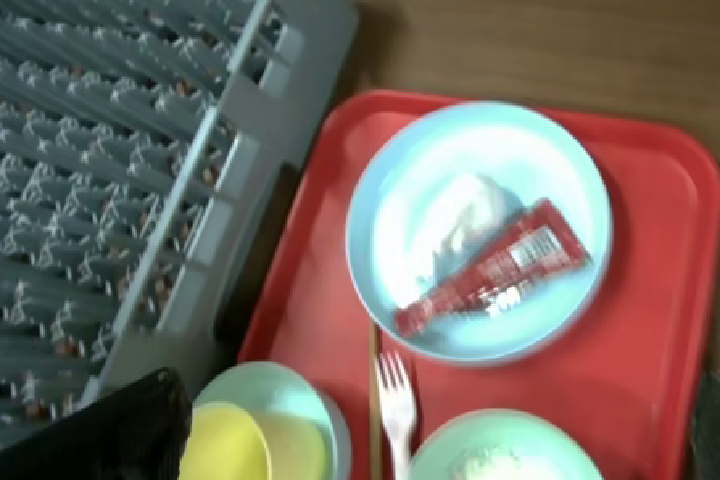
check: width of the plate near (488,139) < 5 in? no
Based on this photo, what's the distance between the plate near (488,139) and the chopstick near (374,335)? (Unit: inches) 6.4 in
